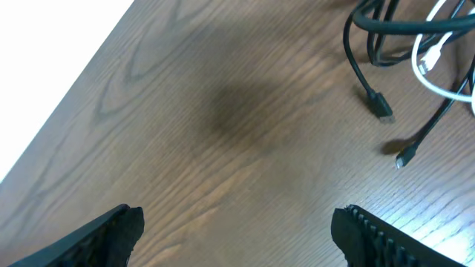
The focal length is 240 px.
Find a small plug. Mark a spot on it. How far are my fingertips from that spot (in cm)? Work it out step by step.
Where the fingertips would meet: at (236, 219), depth ~ 9.5 cm
Small plug: at (380, 107), depth ~ 25.1 cm
Forward = object depth - fingertip depth = 25.1 - 9.5 = 15.6 cm
Right of the fingertips ~ 14.9 cm
Down from the fingertips ~ -6.2 cm
Straight-line distance = sqrt(forward**2 + right**2 + down**2) = sqrt(15.6**2 + 14.9**2 + (-6.2)**2) = 22.4 cm
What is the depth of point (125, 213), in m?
0.08
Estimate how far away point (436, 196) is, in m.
0.23
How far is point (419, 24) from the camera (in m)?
0.11
